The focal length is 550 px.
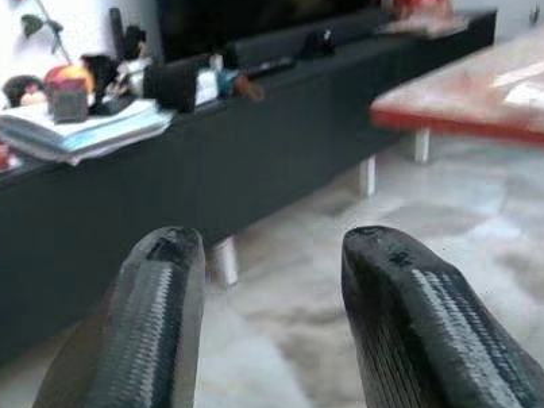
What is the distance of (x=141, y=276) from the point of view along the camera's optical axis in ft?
0.24

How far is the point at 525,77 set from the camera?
21.95 inches

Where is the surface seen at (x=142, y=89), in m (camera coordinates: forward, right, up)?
(1.244, -0.297, 0.263)

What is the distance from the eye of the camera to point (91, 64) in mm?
1022

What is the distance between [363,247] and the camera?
0.09 m

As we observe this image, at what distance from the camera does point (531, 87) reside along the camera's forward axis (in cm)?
52.0

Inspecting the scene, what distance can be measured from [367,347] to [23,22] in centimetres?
138.6

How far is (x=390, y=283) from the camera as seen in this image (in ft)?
0.25

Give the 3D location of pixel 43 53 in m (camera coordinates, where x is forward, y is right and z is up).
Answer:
(1.304, -0.556, 0.368)

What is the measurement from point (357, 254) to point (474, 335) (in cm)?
3.0

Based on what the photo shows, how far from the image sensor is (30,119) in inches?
39.39

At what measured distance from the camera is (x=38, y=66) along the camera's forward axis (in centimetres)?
130.2

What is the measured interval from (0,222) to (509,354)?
970mm

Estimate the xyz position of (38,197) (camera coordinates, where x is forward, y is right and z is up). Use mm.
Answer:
(940, -410, 11)

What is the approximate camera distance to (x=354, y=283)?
3.78 inches
